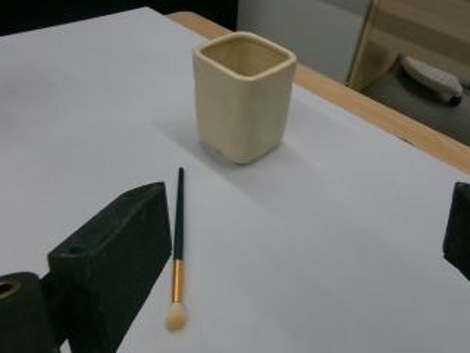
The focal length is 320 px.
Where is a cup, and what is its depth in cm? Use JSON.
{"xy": [244, 96], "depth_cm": 28.0}
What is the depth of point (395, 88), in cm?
184.5
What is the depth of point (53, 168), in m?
0.313
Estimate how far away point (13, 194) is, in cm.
28.6
